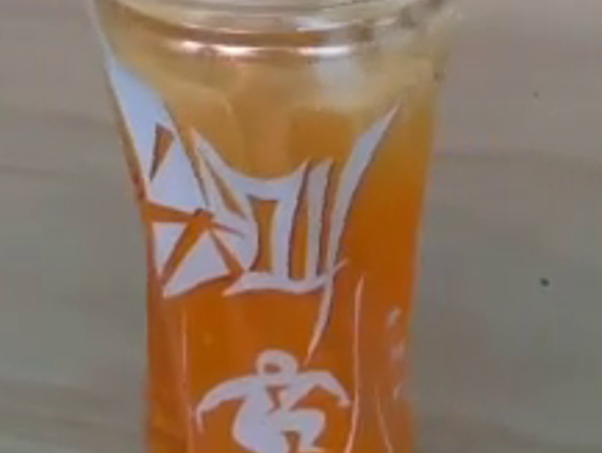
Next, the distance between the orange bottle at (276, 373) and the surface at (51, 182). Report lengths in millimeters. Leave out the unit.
218

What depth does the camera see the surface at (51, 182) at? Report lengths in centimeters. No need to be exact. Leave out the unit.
37

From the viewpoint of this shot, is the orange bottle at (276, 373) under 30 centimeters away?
yes

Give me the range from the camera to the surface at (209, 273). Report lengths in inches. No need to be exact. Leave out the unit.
7

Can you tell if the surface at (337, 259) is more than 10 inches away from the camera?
no

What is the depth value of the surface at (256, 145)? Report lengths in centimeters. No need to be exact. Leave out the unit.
15

